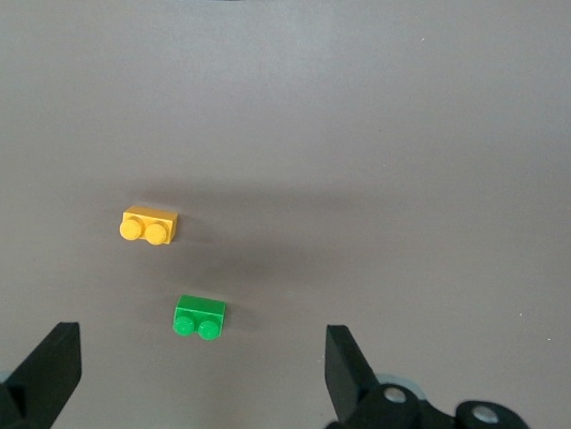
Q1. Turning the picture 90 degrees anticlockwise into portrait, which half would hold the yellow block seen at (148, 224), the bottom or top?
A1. bottom

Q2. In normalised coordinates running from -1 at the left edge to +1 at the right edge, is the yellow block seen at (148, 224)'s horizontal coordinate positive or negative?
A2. negative

